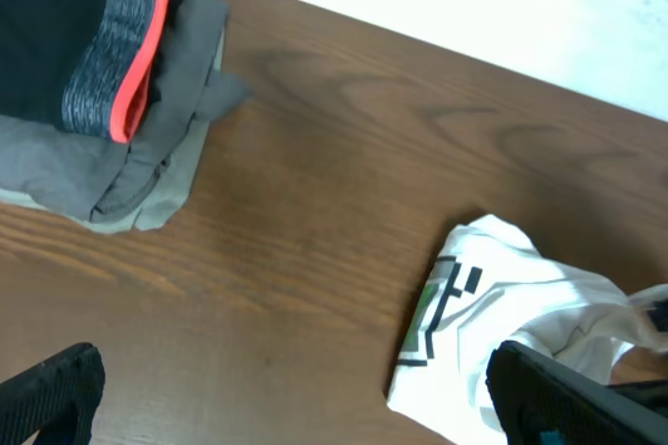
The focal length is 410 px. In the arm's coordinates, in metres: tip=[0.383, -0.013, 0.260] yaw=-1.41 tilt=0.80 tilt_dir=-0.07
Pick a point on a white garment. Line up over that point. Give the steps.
White garment: pixel (502, 294)
Spot straight below the gripper: (222, 356)
Offset right in the image ≈ 0.236 m
Offset up in the image ≈ 0.053 m
Image right, in the arm's axes = (cos(yaw), sin(yaw)) = (cos(-1.41), sin(-1.41)) = (0.160, -0.987)
Image up, in the arm's axes = (-sin(yaw), cos(yaw)) = (0.987, 0.160)
Move = offset right · image right + offset up · image up = 0.236 · (0.160, -0.987) + 0.053 · (0.987, 0.160) = (0.090, -0.224) m
Goal = tip + move = (0.383, -0.013) + (0.090, -0.224) = (0.473, -0.237) m
Distance to move = √(0.090² + (-0.224)²) = 0.241 m
Lined up already (within 0.02 m)? 0.241 ≥ 0.02, so no
